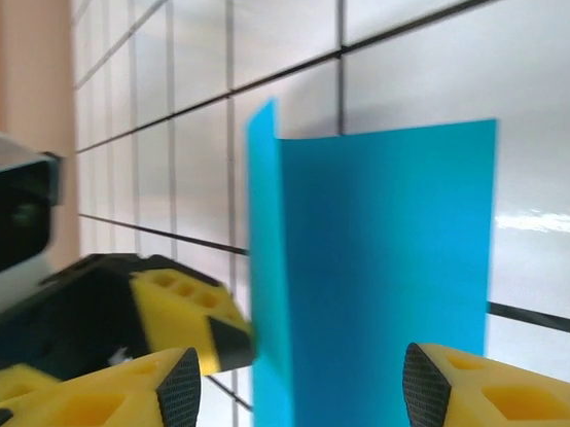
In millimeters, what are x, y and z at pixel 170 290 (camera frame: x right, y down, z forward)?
(-50, 34, 179)

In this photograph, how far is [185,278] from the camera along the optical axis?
18.8 centimetres

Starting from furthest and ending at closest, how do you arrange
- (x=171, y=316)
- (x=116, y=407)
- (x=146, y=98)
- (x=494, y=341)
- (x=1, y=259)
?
(x=146, y=98), (x=171, y=316), (x=1, y=259), (x=494, y=341), (x=116, y=407)

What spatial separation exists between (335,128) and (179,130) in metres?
0.180

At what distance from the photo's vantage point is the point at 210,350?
173 mm

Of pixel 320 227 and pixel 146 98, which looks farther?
pixel 146 98

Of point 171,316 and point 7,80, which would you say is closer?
point 171,316

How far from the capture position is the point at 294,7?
0.205 m

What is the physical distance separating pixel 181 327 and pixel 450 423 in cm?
13.1

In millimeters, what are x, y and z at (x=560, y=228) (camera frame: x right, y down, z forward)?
(79, 4, 114)

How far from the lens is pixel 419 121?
15.0 centimetres

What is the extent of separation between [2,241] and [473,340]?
17.1 centimetres

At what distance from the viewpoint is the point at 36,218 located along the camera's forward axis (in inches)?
6.22

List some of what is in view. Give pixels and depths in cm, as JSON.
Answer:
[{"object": "paper", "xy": [386, 275], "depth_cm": 16.5}]

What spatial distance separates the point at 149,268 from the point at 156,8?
0.890 ft

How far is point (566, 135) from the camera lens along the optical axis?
112 millimetres

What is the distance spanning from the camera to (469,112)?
5.28 inches

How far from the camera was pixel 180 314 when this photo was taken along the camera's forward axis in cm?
17.3
